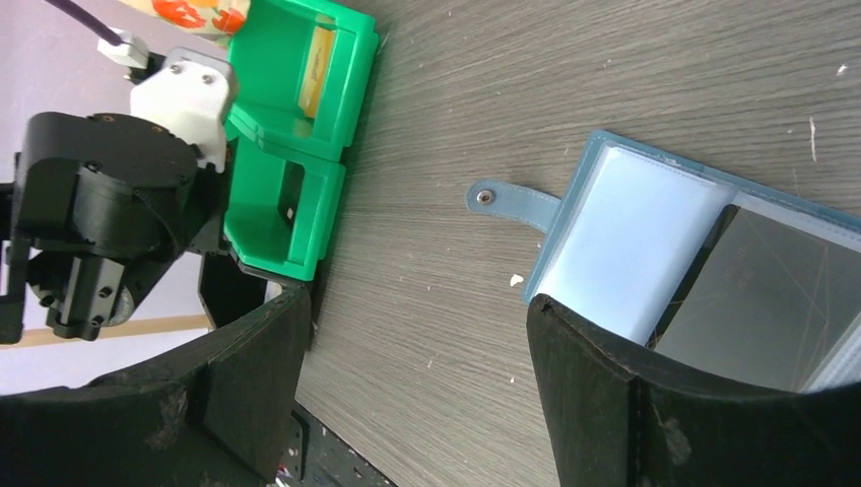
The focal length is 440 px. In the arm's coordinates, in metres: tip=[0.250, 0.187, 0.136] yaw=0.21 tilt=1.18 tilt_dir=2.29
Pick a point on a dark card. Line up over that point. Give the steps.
Dark card: pixel (752, 294)
Where the gripper would land: (583, 293)
Gap right in the image ≈ 0.072 m
Gap up in the image ≈ 0.002 m
Image right, in the arm's axes = (cos(yaw), sin(yaw)) = (cos(0.21), sin(0.21)) = (0.978, 0.208)
Image up, in the arm's axes = (-sin(yaw), cos(yaw)) = (-0.208, 0.978)
Move = gap right × image right + gap up × image up = 0.072 × (0.978, 0.208) + 0.002 × (-0.208, 0.978) = (0.070, 0.017) m
New position = tip + move = (0.250, 0.187) + (0.070, 0.017) = (0.320, 0.204) m
Distance to move = √(0.070² + 0.017²) = 0.072 m
Lined up before moving (within 0.02 m)? 0.072 ≥ 0.02, so no
